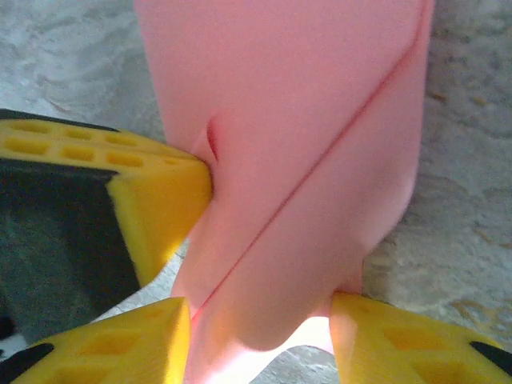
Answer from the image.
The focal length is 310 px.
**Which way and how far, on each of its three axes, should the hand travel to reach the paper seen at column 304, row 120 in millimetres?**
11 to the right / 54 up / 13 forward

